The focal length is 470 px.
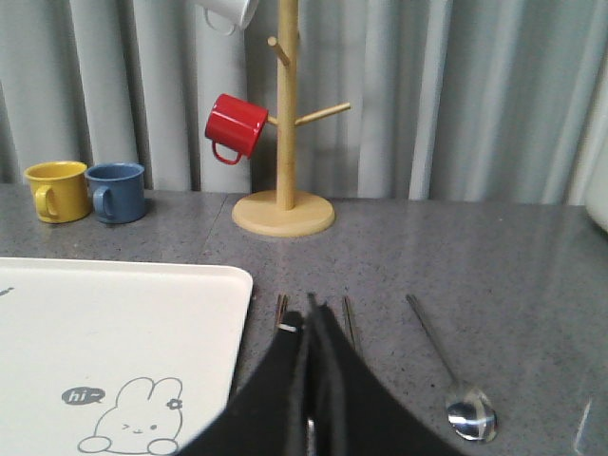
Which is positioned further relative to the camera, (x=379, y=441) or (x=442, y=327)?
(x=442, y=327)

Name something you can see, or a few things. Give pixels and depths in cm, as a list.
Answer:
- spoon (450,365): 40.5 cm

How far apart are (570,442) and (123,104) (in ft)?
2.245

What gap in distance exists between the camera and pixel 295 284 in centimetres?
51.2

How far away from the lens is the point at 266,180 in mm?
774

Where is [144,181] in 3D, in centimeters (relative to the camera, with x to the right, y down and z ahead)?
(-25.8, -5.8, 77.4)

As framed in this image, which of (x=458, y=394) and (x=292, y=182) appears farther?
(x=292, y=182)

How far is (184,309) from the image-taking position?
1.514 ft

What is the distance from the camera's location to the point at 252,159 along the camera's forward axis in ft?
2.480

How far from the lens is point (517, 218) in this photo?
0.703m

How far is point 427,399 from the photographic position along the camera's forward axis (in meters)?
0.370

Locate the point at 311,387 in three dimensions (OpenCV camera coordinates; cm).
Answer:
(0.2, 3.3, 9.2)

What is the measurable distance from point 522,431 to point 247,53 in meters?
0.586

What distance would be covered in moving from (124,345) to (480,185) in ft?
1.909

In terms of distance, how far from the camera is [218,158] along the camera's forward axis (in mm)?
642

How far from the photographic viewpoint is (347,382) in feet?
0.262

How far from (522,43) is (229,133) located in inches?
17.25
